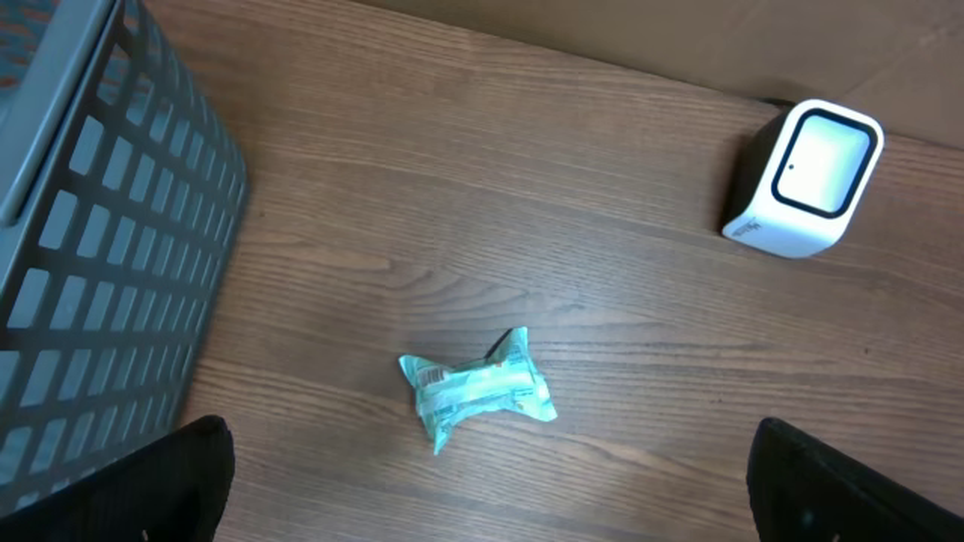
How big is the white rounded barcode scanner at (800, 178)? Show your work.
Actual size ≈ 14.0 cm
Edge pixels: (772, 253), (830, 103)
Size in pixels = √((830 - 772)² + (253 - 103)²) = 161 px
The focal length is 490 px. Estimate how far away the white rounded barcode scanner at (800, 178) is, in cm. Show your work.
Distance = focal length · actual size / size in pixels = 490 · 14.0 / 161 = 42.6 cm
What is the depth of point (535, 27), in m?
0.484
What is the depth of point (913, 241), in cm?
50.4
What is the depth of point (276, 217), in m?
0.459
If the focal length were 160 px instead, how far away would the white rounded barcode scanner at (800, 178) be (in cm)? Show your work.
Distance = focal length · actual size / size in pixels = 160 · 14.0 / 161 = 13.9 cm
